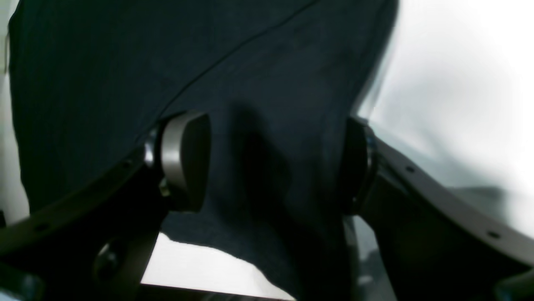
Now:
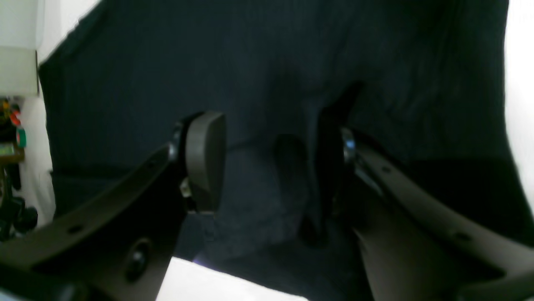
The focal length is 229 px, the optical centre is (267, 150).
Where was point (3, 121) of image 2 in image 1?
out of view
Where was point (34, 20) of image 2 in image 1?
out of view
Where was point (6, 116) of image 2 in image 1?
out of view
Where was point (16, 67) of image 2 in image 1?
out of view
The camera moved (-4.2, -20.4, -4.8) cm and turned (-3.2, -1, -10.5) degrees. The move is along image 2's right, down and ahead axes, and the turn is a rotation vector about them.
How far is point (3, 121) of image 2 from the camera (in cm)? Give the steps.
Same point in image 1: out of view, so can't triangulate
Depth by eye: about 63.5 cm
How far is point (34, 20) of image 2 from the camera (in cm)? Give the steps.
Same point in image 1: out of view, so can't triangulate
Depth by eye: about 49.0 cm
